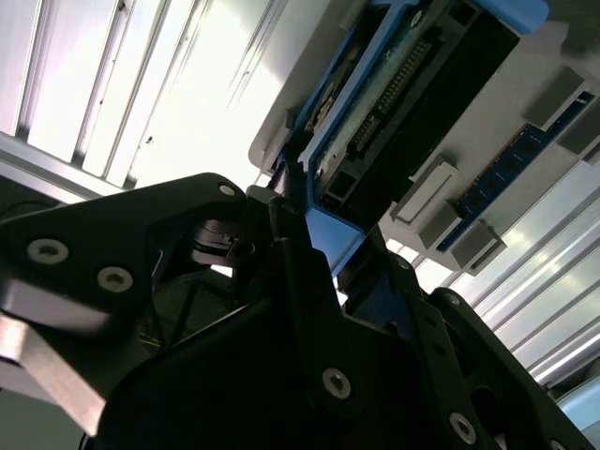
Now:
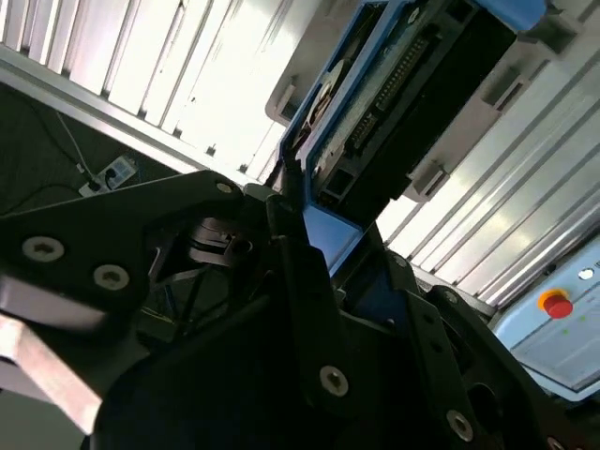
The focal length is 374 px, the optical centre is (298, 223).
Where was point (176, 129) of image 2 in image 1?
[128, 178]
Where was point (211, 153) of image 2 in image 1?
hidden
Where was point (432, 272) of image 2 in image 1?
hidden
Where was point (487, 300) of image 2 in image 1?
[534, 376]
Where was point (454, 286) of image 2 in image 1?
hidden
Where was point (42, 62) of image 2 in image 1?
out of view
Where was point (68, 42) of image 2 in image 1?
out of view
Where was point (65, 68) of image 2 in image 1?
out of view
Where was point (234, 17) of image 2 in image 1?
[202, 25]
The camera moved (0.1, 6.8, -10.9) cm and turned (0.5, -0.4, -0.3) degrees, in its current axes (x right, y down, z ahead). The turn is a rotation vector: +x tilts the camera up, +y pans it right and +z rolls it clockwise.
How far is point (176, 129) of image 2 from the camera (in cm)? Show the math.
Same point in image 1: (128, 178)
Lens distortion: small
Corrected for the turn = (128, 178) rotated by (-0.5, 0.4, 0.3) degrees = (132, 181)
Parallax in y = 181 - 129 = 52 px
Pixels from centre = 181 - 223 = -42 px
Depth = (focal length * move down - pixels from centre * move ahead) / parallax = (374 * 6.8 - (-42) * (-10.9)) / 52 = (2543.2 - 457.8) / 52 = 2085.4 / 52 = 40.1 cm
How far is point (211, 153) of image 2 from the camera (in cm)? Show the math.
Same point in image 1: hidden, so can't triangulate
Estimated depth ≈ 41.4 cm
